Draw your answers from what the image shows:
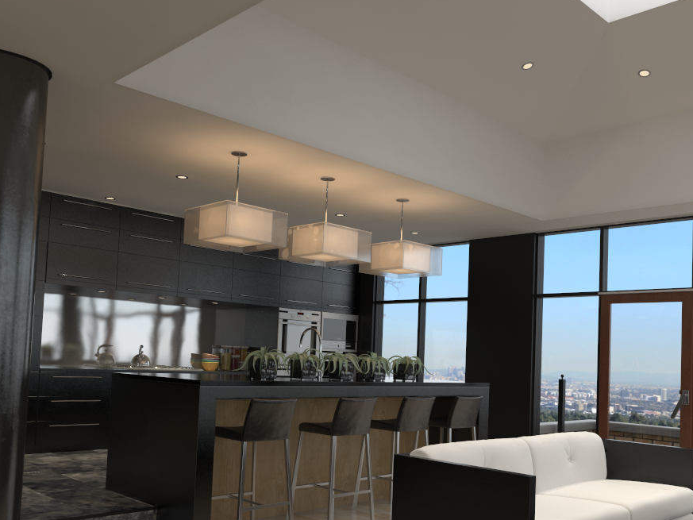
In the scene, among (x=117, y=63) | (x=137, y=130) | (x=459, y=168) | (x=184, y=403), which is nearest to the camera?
(x=117, y=63)

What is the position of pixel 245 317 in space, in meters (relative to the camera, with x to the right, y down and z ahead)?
(-1.32, 0.75, 9.17)

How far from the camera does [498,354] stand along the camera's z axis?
8.01 metres

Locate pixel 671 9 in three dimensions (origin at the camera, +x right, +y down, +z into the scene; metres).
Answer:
(2.40, -1.84, 5.36)

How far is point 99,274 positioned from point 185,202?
115cm

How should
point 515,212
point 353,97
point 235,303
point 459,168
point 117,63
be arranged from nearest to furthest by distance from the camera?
point 117,63
point 353,97
point 459,168
point 515,212
point 235,303

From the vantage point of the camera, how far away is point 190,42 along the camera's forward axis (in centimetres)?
444

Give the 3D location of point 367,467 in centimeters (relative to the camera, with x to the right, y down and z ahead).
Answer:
(16, 156, 516)

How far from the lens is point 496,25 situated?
543 cm

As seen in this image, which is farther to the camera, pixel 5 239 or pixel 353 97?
pixel 353 97

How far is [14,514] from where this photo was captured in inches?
139

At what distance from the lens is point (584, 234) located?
7.57 meters

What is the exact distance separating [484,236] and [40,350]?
5084 millimetres

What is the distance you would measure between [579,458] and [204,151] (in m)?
3.43

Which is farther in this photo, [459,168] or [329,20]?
[459,168]

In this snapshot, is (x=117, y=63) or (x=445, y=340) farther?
(x=445, y=340)

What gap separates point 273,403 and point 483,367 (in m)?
4.21

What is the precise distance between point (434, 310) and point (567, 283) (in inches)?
72.3

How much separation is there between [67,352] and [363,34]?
183 inches

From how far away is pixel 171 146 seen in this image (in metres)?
5.22

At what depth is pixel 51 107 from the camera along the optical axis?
4503 millimetres

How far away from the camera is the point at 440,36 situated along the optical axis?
5.46m

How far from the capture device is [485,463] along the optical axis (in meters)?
3.81
